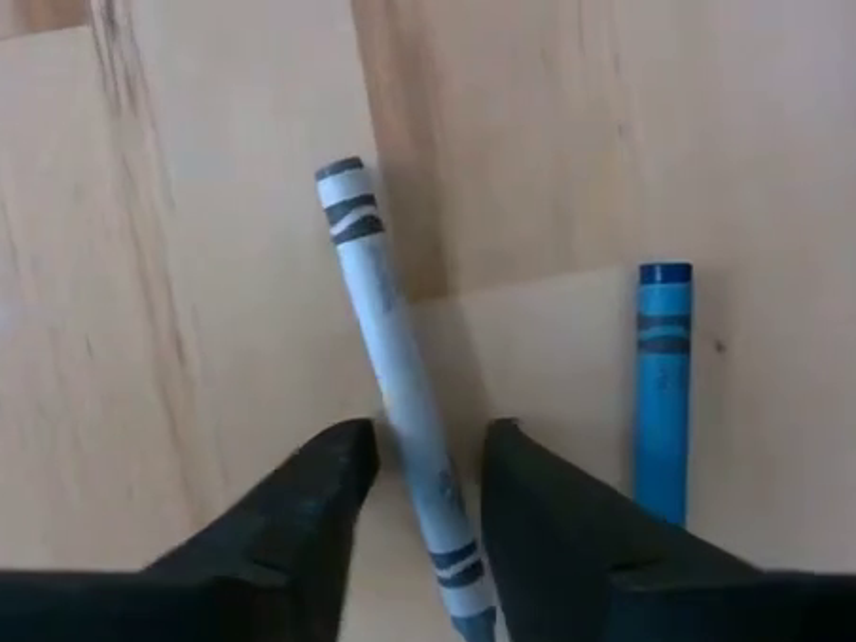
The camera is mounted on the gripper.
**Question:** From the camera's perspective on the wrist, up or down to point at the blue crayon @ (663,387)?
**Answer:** Up

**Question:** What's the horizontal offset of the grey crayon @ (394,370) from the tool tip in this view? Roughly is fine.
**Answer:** 6 millimeters left

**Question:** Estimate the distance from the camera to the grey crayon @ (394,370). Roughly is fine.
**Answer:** 82 millimeters

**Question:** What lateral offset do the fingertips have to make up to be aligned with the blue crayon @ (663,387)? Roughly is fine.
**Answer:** 31 millimeters right

